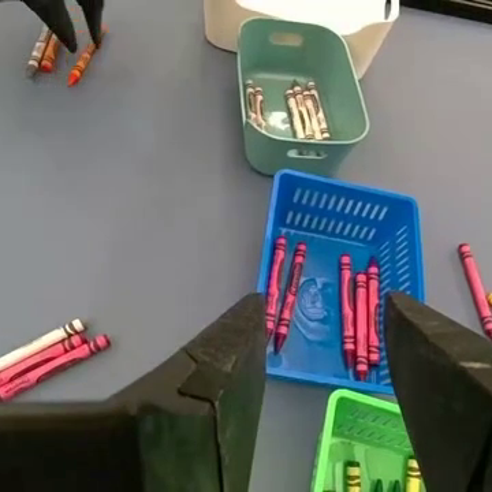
Question: Going by the picture, should the pink crayon located at (470,268) be shifted right or left to make it more off-centre?
Answer: right

Question: Which way should I slide the picture under the crop box to centre the blue tray located at (353,219), left or right?
Answer: left

Question: Should a rope on the blue tray located at (353,219) be pulled rightwards to centre it in the frame?
Answer: no

